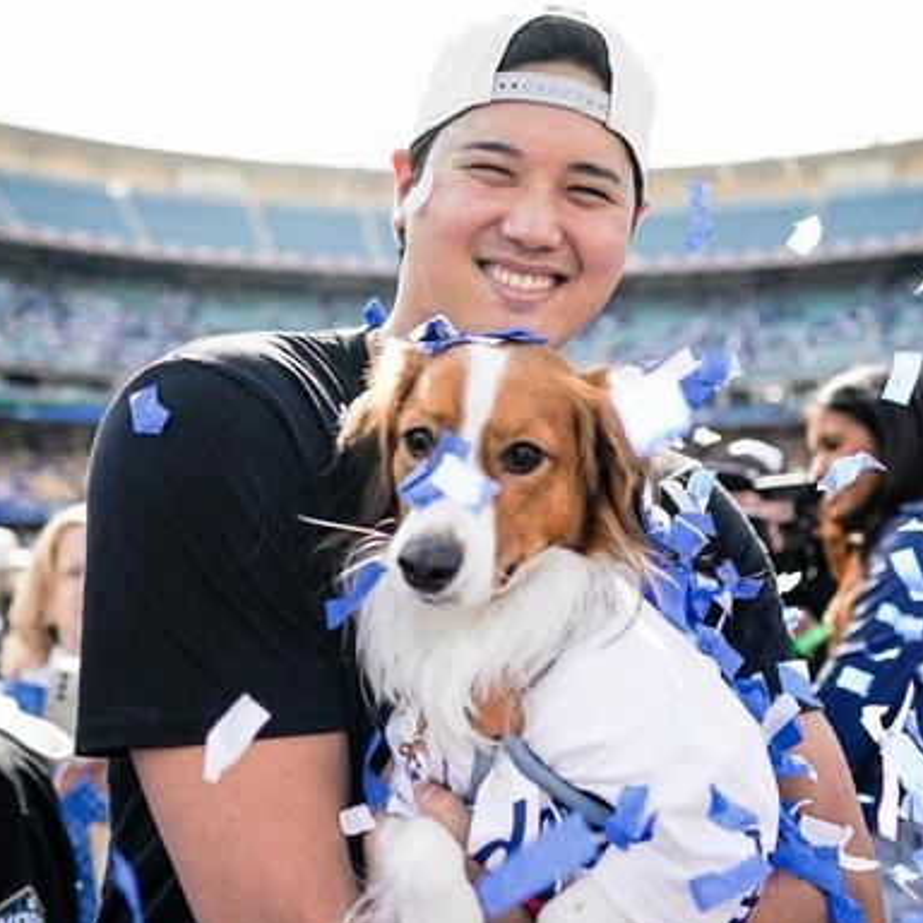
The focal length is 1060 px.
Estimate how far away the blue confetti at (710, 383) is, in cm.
62.6
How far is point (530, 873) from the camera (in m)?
0.484
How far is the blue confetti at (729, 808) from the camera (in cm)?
52.8
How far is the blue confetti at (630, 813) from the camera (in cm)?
50.9
